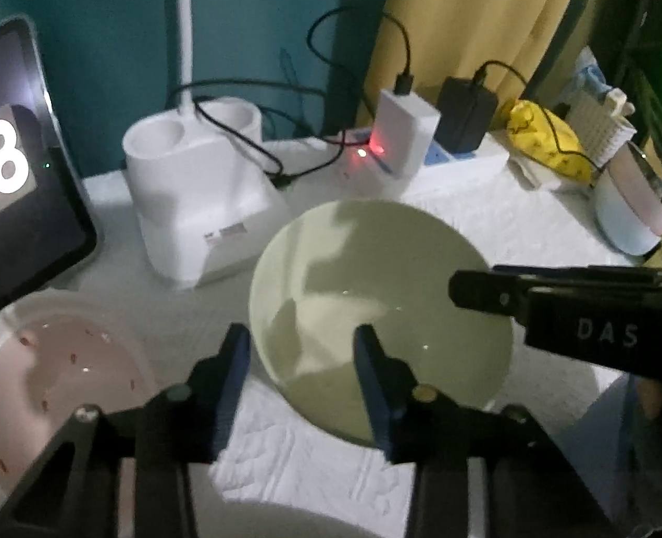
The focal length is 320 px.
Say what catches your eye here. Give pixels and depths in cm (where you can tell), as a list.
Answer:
- pink speckled bowl (57, 376): 12.1 cm
- pale green bowl (385, 314): 18.5 cm
- pink-and-blue cup (635, 210)

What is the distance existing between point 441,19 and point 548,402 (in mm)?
305

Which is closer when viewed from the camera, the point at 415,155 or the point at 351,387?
the point at 351,387

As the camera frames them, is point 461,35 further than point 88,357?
Yes

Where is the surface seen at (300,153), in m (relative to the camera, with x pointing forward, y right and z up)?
(0.266, -0.026, 0.100)

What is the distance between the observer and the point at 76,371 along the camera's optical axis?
13.0 centimetres

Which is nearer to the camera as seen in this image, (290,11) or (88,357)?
(88,357)

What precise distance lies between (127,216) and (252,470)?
0.634 ft

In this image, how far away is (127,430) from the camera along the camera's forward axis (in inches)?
2.56

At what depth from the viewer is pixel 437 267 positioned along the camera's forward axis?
168 millimetres

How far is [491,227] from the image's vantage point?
26.3 centimetres

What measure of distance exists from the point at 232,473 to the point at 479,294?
148 mm

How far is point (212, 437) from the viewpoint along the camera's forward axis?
65 millimetres

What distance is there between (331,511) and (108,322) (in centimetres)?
14.1

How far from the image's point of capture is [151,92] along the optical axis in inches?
6.56

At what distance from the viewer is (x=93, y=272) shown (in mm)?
173

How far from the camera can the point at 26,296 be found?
0.099m

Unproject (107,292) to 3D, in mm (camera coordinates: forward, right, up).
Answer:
(169, -143, -17)
